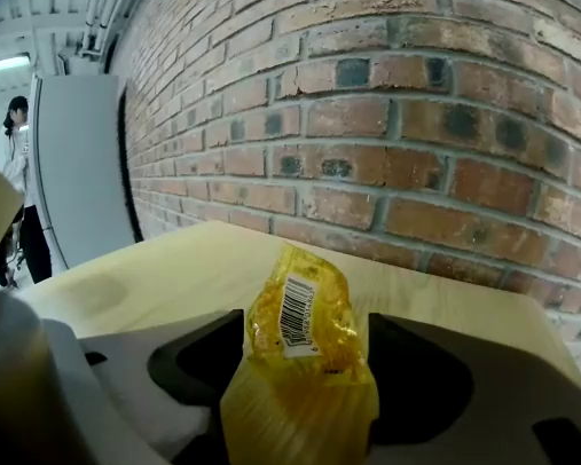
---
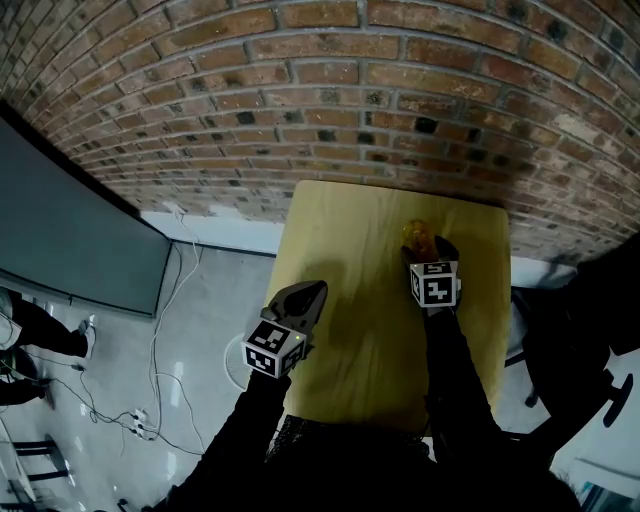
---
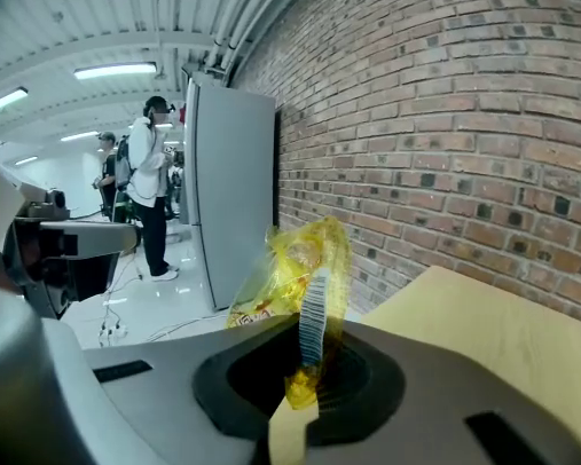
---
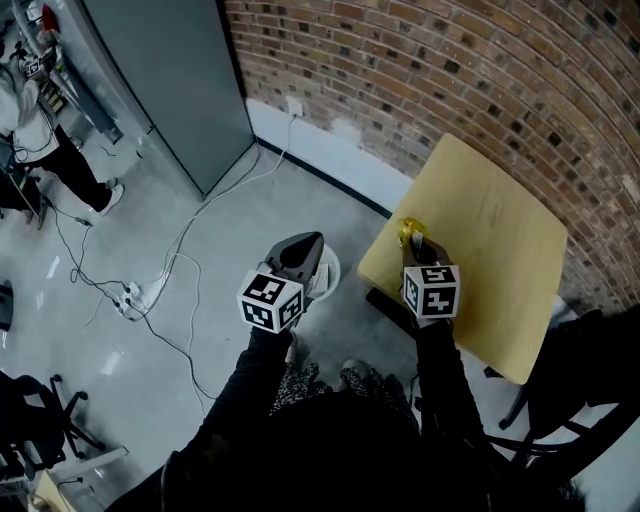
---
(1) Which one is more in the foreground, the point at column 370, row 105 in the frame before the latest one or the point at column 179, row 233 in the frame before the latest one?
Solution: The point at column 370, row 105 in the frame before the latest one sits closer.
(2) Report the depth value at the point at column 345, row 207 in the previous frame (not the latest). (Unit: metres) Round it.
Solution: That's 0.73 m.
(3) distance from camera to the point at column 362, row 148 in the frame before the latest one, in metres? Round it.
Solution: Around 0.60 m.
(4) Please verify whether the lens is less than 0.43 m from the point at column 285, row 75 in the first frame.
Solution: Yes.
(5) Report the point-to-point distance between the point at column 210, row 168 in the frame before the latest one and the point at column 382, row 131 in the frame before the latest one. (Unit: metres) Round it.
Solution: About 0.90 m.
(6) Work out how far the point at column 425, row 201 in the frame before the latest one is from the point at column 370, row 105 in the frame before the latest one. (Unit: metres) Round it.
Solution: Around 0.41 m, point to point.
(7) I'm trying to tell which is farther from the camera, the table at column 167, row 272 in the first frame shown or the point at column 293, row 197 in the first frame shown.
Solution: I'd go with the point at column 293, row 197 in the first frame shown.
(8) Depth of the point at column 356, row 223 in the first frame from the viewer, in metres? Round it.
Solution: It's about 0.23 m away.
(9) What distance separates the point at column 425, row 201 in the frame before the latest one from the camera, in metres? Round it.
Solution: 0.43 m, roughly.
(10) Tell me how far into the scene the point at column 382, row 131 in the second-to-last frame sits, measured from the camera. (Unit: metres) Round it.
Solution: Looks like 0.51 m.
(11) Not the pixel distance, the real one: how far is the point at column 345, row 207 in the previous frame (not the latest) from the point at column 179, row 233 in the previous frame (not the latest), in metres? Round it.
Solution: About 3.11 m.
